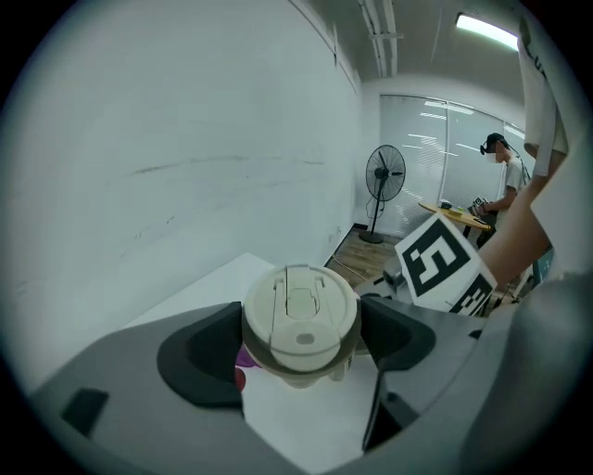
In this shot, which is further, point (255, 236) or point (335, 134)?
point (335, 134)

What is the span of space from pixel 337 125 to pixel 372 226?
5.800ft

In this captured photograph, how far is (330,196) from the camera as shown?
46.99 inches

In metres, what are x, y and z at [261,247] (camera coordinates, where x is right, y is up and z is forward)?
(-0.163, -0.051, 0.619)

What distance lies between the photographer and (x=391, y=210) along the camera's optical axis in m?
2.08

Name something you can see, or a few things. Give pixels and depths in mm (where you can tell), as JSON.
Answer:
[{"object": "fan", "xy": [384, 177], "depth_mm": 1666}, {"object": "cream flip lid", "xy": [298, 316]}]

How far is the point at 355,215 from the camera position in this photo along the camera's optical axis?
2356 mm

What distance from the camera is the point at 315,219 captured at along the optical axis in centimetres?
104.4

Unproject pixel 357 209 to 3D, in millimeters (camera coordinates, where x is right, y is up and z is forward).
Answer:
(1030, 465, 2299)

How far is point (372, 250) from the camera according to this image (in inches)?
73.02

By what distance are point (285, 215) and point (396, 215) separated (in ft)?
7.22

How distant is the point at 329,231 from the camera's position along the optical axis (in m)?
1.38

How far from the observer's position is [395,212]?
2.06m

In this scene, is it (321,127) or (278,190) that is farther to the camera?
(321,127)

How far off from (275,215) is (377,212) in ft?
6.73

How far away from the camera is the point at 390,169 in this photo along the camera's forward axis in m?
1.64

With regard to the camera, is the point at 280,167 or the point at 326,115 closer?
the point at 280,167

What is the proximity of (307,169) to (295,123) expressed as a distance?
26.4cm
